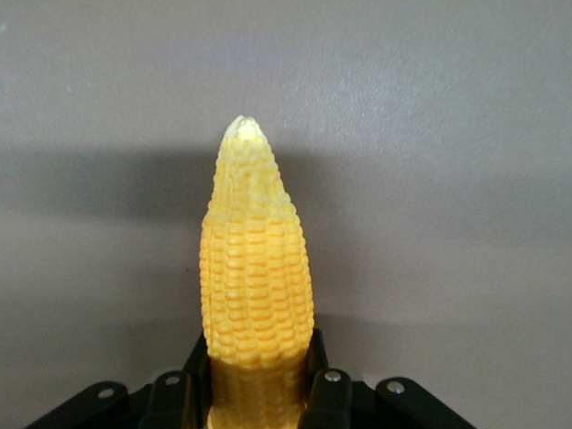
1. Could you tell me how far apart the spot at pixel (489, 368) and the spot at pixel (438, 87) really are in centimetres? Round it.
13 cm
2. Estimate the distance that separates the spot at pixel (392, 280) and the spot at pixel (147, 307). Measure in centimetres. Round it.
11 cm
3. Would you say the spot at pixel (489, 368) or the spot at pixel (438, 87) is farther from the camera?
the spot at pixel (489, 368)
4. Tell me if the spot at pixel (507, 226) is nearer to the camera than 30 cm. Yes or no?
yes
5. Find out if the spot at pixel (466, 194) is farther than 31 cm from the camera
Yes or no?
no
